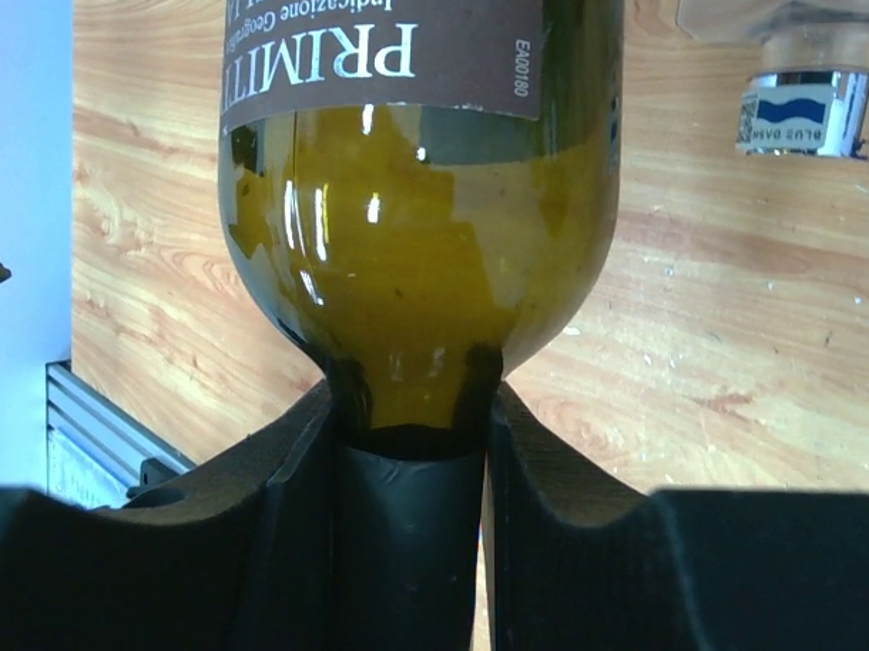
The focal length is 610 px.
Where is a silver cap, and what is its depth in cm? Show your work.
Pixel: (808, 110)
Opposite edges: (810, 154), (813, 70)
Size in the image = √((813 - 810)² + (154 - 70)²) = 84 px
Actual size ≈ 2.1 cm
Depth = focal length × actual size / size in the image = 610 × 2.1 / 84 = 15.2 cm
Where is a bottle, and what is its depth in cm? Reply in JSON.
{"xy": [821, 16], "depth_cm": 14.8}
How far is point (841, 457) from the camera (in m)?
0.233
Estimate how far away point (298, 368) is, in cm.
41.5
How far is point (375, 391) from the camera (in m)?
0.106
